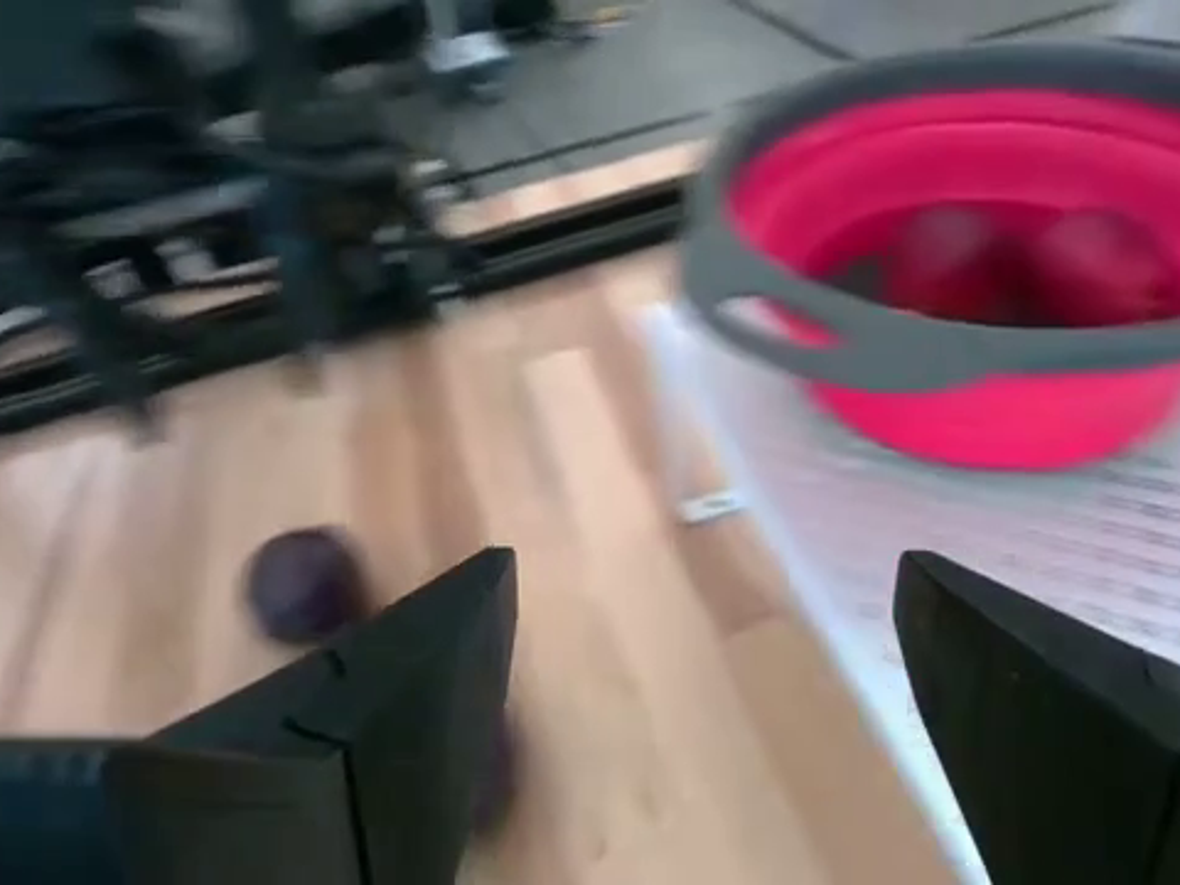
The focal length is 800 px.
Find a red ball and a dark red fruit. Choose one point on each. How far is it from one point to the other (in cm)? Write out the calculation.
Red ball: at (1109, 281), depth ≈ 27.7 cm
Dark red fruit: at (306, 591), depth ≈ 39.0 cm
Offset in the image plane ≈ 35.3 cm
Depth offset = 39.0 − 27.7 = 11.3 cm
Straight-line distance = √(offset in the image plane² + depth offset²) = √(35.3² + 11.3²) = 37.1 cm
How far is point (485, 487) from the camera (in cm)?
49.7
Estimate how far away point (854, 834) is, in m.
0.318
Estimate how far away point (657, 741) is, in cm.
35.9
